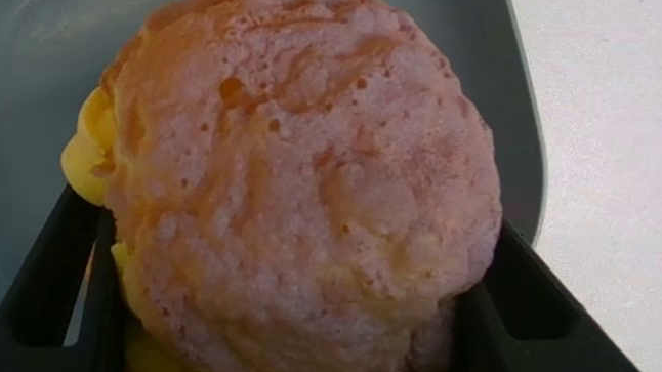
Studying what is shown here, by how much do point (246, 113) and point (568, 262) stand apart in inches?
4.94

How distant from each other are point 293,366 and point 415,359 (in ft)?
0.058

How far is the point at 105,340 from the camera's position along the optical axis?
87mm

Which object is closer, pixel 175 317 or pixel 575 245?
pixel 175 317

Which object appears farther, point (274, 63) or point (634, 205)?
point (634, 205)

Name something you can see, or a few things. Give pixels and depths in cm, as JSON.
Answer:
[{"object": "cream puff", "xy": [313, 132], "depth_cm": 9.2}]

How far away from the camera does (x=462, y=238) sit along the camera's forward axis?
3.74 inches

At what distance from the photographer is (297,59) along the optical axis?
9.5 cm

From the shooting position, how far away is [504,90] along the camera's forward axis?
0.512ft

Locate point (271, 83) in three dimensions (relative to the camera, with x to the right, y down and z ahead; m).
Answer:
(-0.009, -0.015, 0.094)

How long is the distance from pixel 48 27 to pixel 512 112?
108 mm

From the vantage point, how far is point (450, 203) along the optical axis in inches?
3.74

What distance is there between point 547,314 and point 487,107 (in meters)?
0.069

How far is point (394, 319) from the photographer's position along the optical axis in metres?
0.092

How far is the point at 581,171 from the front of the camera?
18.5 centimetres

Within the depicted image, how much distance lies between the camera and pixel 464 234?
95 mm

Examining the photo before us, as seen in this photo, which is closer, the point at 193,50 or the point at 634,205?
the point at 193,50

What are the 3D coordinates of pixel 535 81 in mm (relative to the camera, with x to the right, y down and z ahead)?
(50, -27, 178)
